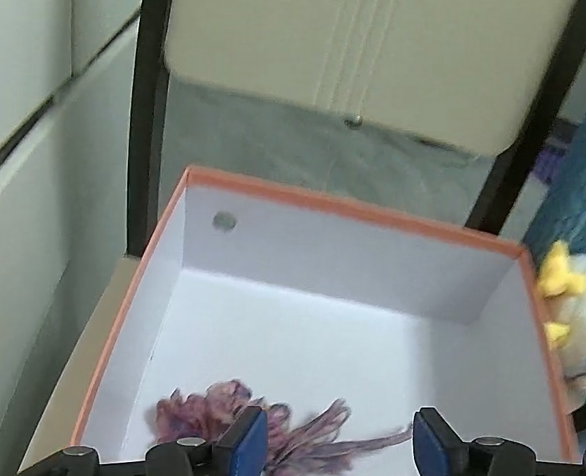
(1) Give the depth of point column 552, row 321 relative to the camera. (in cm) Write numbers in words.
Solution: forty-three centimetres
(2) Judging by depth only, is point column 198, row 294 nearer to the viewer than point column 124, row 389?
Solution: no
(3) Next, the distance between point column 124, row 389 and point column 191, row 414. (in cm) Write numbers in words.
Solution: six centimetres
